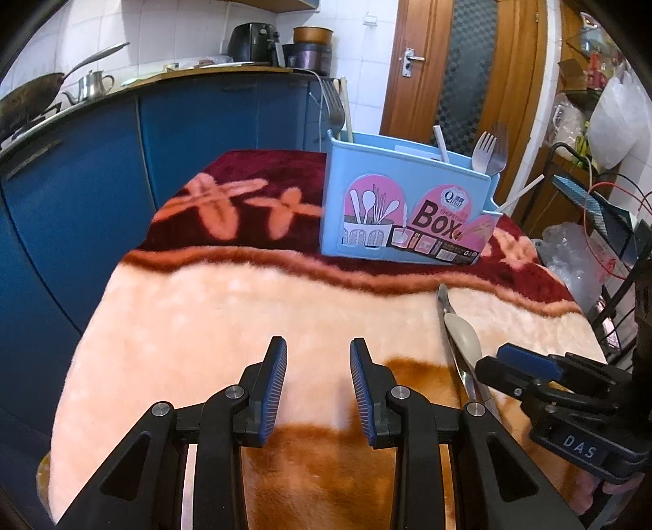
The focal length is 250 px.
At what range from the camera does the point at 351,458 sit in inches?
4.45

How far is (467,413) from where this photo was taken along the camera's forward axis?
0.063 m

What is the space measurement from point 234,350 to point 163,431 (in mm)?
99

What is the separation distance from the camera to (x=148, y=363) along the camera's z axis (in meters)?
0.136

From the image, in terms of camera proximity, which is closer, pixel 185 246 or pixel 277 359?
pixel 277 359

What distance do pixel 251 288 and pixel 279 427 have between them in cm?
10.6

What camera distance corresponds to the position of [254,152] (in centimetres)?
43.9

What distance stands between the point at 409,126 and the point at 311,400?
1.439 m

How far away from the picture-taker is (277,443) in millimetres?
116

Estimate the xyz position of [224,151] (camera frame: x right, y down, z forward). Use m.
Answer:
(-0.320, -0.426, 0.717)

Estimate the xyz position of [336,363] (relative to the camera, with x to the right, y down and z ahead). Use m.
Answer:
(0.010, 0.054, 0.156)

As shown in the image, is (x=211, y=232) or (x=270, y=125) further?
(x=270, y=125)

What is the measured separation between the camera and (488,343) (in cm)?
17.3

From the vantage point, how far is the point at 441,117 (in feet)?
3.411

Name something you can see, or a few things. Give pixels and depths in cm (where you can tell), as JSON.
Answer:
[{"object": "wooden door", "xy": [468, 69]}, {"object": "beige spoon", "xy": [462, 336], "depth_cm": 16.7}, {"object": "light blue utensil box", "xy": [407, 208], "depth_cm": 19.9}, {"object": "blanket-covered table", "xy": [183, 318], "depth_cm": 16.5}, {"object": "wire rack", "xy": [590, 212]}]

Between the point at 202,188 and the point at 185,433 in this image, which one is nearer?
the point at 185,433

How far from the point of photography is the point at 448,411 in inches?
2.76

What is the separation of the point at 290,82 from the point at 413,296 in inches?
41.58
